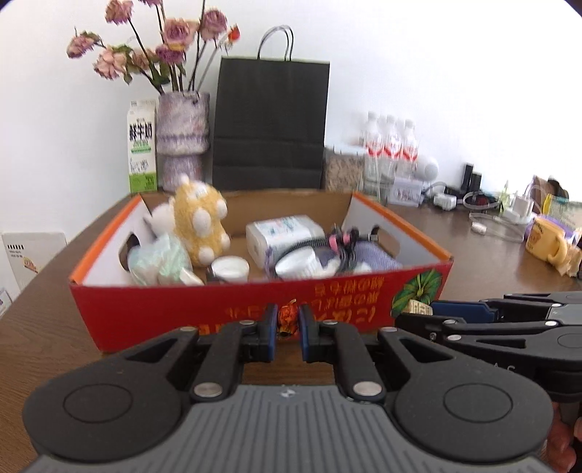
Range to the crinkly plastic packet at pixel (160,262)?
~0.230 meters

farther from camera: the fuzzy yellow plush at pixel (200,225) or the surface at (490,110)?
the surface at (490,110)

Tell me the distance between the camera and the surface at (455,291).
~0.305 meters

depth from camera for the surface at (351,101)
~0.668 meters

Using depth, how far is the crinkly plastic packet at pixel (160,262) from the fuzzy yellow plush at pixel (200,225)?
~0.059 meters

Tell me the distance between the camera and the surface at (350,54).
~0.607 meters

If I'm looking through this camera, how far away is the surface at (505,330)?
~0.095 meters

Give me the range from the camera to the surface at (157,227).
~0.323 meters

